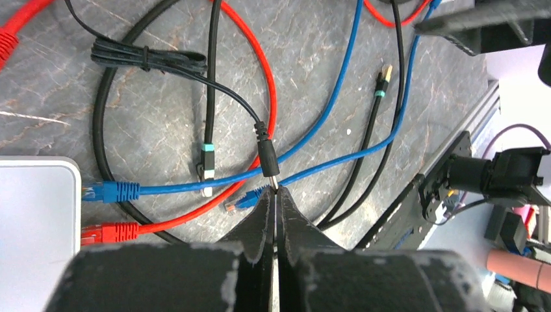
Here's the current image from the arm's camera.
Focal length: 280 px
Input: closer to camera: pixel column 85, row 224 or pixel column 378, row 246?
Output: pixel column 85, row 224
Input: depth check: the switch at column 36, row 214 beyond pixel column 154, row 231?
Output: no
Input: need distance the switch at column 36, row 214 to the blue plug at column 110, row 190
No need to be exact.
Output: about 38 millimeters
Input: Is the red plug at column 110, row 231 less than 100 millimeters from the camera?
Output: no
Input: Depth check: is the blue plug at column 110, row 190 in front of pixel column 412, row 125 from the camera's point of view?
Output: yes
